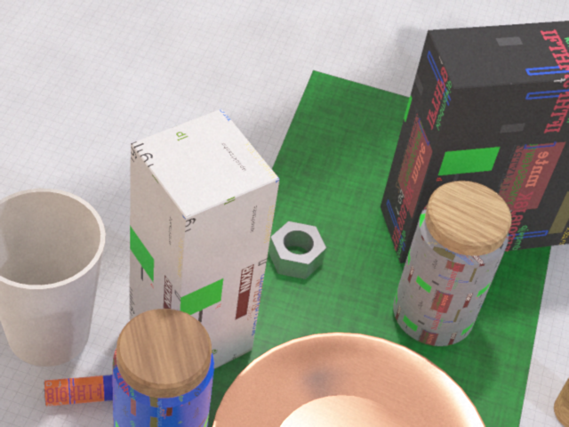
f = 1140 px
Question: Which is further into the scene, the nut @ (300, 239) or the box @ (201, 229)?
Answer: the nut

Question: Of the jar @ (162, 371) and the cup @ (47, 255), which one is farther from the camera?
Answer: the cup

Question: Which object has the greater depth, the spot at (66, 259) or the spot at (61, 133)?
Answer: the spot at (61, 133)

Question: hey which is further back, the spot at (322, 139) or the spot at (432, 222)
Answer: the spot at (322, 139)

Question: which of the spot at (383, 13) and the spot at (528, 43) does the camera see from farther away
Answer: the spot at (383, 13)

